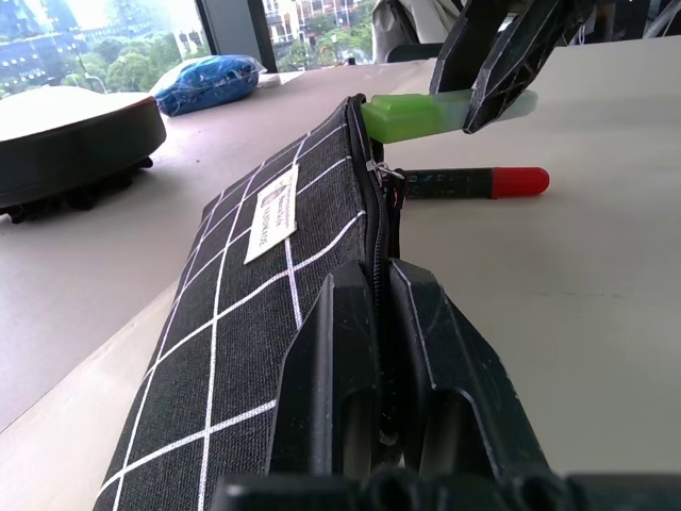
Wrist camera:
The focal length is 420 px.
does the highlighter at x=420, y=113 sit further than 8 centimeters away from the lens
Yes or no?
Yes
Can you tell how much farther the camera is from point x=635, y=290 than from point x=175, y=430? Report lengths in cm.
The distance from the camera to point x=635, y=290 exceeds that to point x=175, y=430 by 5.8 centimeters.
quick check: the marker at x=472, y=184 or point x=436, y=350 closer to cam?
Between the marker at x=472, y=184 and point x=436, y=350, the one more in the foreground is point x=436, y=350.
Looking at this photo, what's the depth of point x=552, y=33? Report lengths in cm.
Along the camera's viewing axis, point x=552, y=33 is 17.8 centimeters out.
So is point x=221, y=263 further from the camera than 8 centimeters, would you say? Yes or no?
Yes
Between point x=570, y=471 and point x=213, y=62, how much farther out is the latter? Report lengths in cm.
The front-to-back separation from point x=570, y=471 back to point x=213, y=62 is 49.1 centimeters.
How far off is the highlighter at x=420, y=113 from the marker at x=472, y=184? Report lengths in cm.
The straight-line distance between the marker at x=472, y=184 and the highlighter at x=420, y=113 is 8.3 centimeters.
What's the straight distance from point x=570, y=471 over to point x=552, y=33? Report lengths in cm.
Measured point to point, point x=570, y=471 and point x=552, y=33 are 17.2 centimeters apart.
